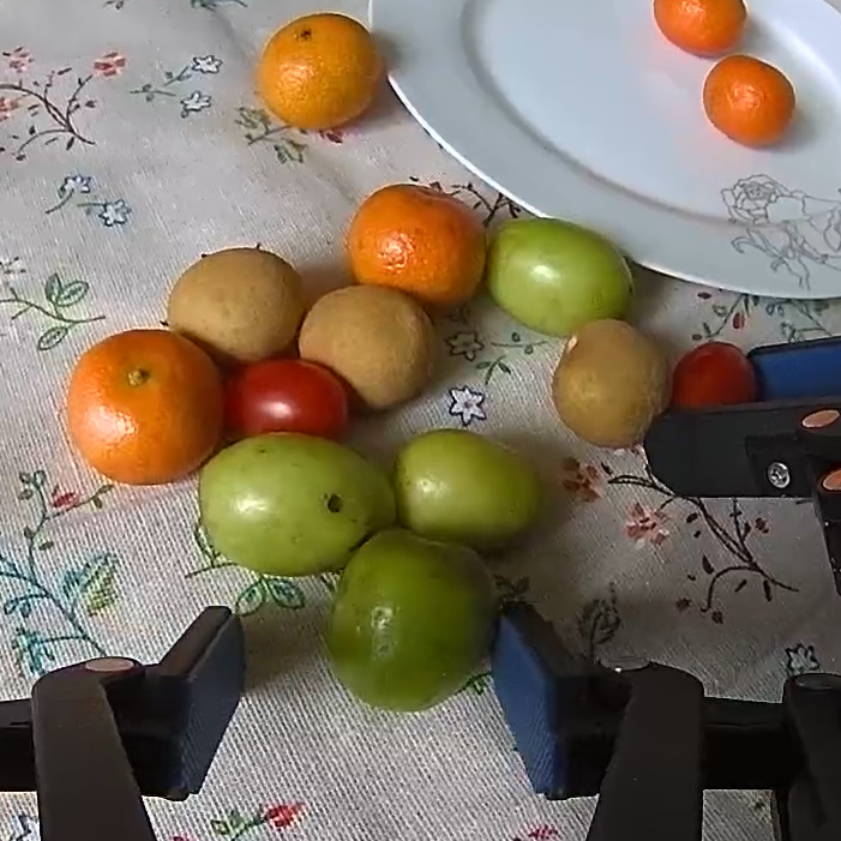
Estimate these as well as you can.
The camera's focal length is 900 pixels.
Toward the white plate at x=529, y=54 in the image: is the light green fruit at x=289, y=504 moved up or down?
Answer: up
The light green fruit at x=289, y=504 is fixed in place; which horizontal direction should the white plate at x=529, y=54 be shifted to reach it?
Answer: left
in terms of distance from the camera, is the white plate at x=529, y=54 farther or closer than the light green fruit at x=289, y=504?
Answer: farther
